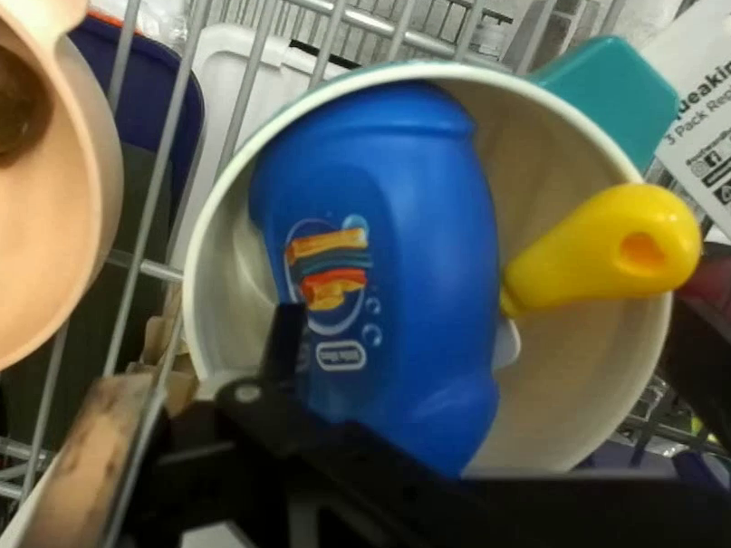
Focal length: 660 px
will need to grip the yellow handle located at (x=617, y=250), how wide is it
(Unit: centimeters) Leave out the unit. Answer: 2.4
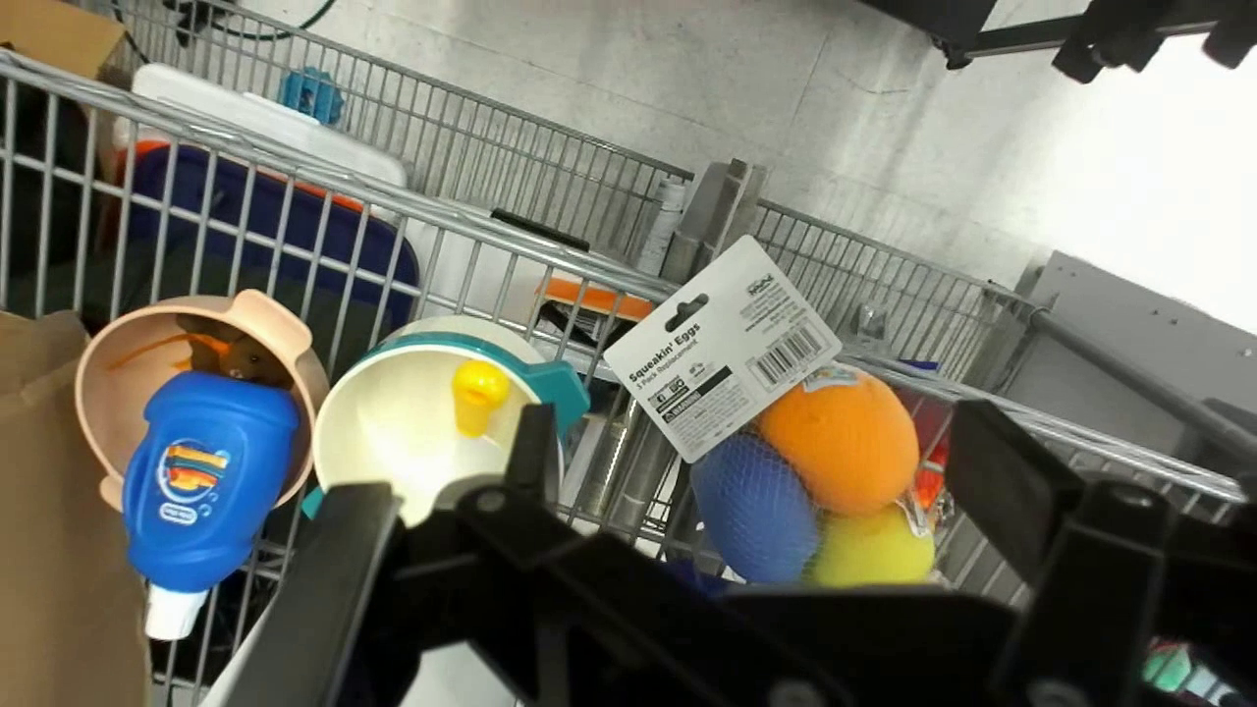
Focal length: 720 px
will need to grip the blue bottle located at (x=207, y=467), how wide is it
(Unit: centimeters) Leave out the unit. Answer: 7.1
